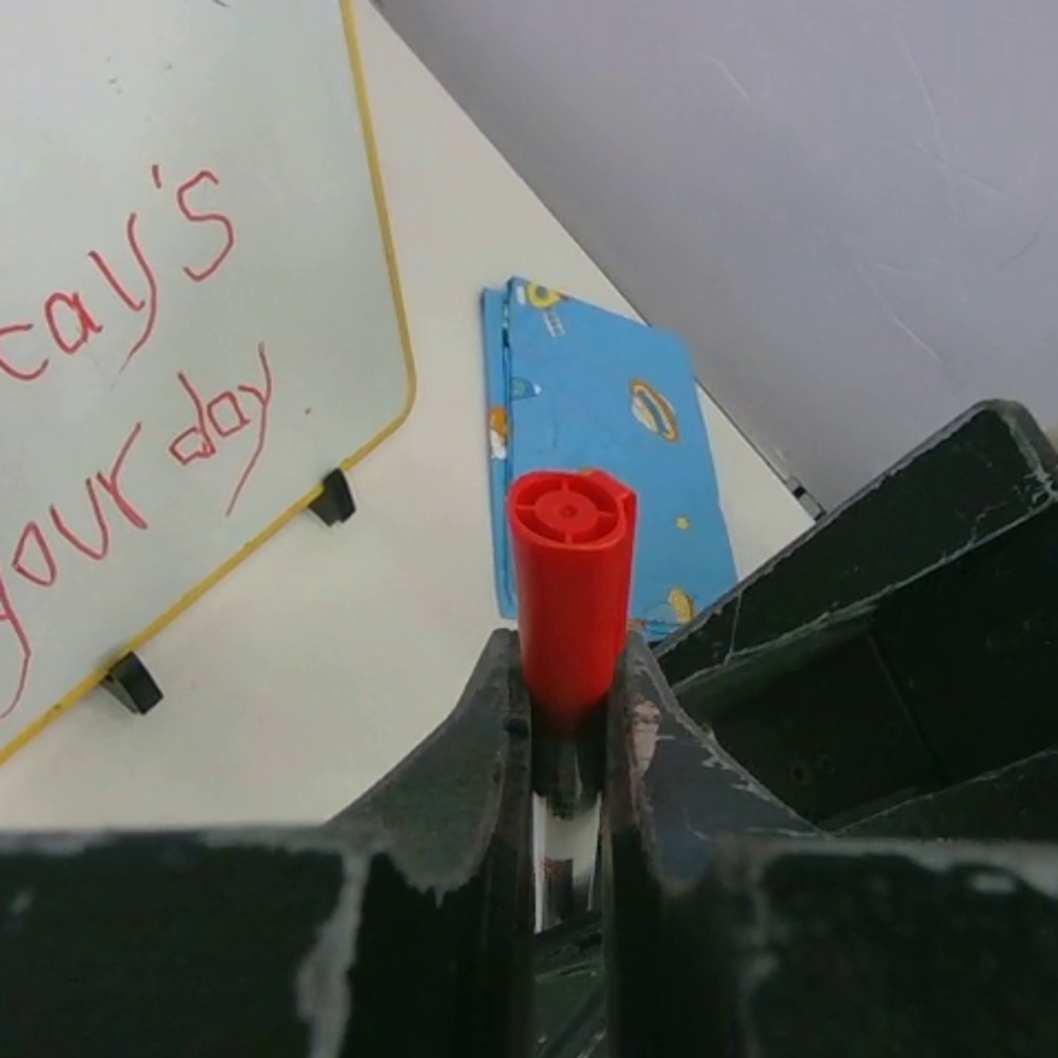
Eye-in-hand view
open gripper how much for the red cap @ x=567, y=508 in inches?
approx. 0.5 in
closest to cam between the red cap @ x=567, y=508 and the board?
the red cap
